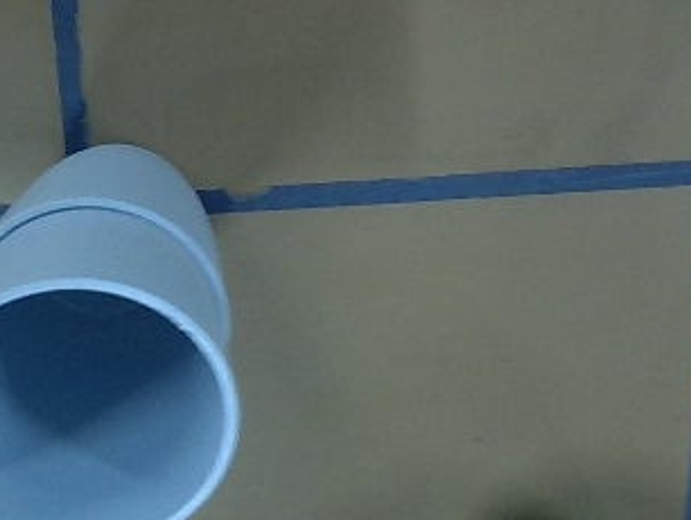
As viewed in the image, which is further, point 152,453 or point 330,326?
point 330,326

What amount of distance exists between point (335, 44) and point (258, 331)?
116mm

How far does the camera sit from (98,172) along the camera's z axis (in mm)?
316

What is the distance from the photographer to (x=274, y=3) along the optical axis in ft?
1.20

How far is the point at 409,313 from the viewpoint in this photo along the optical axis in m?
0.42

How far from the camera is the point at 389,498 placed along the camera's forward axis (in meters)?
0.45

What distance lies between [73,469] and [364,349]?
0.508ft

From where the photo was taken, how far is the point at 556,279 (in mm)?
417

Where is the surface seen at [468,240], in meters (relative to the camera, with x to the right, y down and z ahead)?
(0.046, -0.008, 0.407)

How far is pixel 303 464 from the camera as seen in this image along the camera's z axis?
43.6 cm

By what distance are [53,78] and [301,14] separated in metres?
0.09

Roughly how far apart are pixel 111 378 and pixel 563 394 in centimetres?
19.2

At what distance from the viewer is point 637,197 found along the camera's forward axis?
0.41 meters

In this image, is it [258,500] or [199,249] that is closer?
[199,249]

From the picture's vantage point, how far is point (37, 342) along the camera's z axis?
1.084ft

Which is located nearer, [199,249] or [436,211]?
[199,249]

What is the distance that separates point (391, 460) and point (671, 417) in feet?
0.37

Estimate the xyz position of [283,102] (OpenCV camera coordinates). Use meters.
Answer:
(-0.022, -0.057, 0.379)

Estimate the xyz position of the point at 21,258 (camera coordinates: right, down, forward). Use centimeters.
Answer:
(-8.1, 0.0, 25.5)

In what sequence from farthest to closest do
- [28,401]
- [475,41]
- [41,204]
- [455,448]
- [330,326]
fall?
[455,448], [330,326], [475,41], [28,401], [41,204]

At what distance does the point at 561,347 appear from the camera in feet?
1.41

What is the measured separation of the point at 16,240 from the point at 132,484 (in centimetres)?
7.3

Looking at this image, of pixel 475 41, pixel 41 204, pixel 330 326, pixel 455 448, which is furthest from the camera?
pixel 455 448
